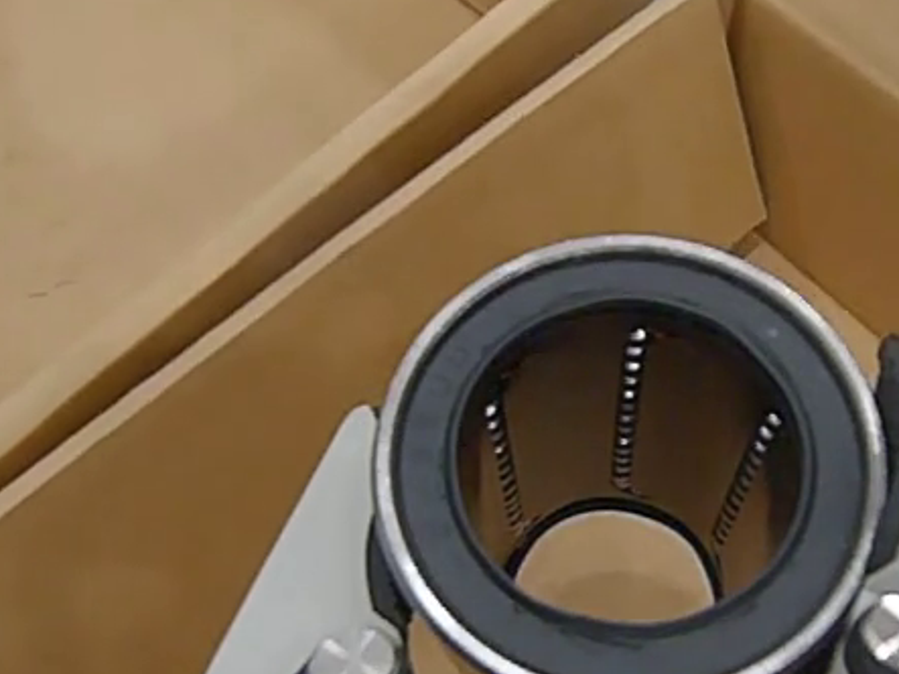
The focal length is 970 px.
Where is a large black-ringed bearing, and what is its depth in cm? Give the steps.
Pixel: (743, 333)
Edges: (374, 477), (881, 477)
Apparent span = 881 - 374 = 507 px
Real span: about 5.1 cm
Distance from the camera = focal length * real span / apparent span = 970 * 5.1 / 507 = 9.8 cm
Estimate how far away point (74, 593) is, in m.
0.175
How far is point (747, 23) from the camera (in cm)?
19.3
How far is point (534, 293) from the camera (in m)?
0.105
